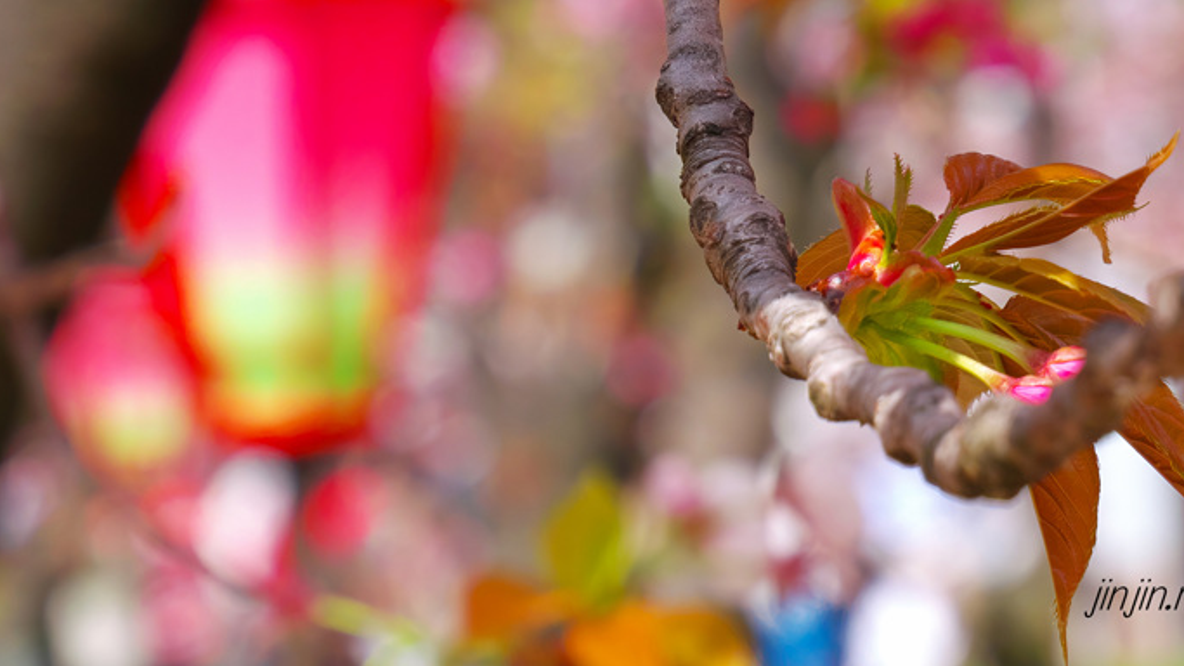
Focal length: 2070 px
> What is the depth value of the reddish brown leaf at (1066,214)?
37.0 centimeters
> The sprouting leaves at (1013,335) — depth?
37.2 centimeters
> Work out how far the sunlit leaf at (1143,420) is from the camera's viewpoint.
34.6 centimeters
